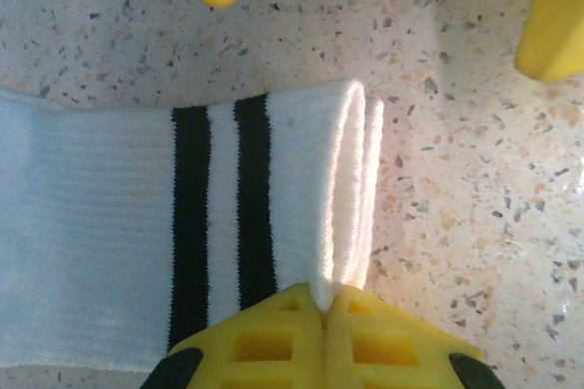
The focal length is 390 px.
(1) What lateral offset do the fingertips have to make up to be aligned with the white sock at [100, 228]?
Solution: Roughly 0.065 meters to the left.
(2) What is the forward (approach-axis) distance from the jaw tips to the white sock at [100, 228]?
Solution: Around 0.023 meters to go.
(3) In the camera on the hand, the white sock at [100, 228] is how much up or down from the gripper center line?
Solution: Go 0.007 meters up.
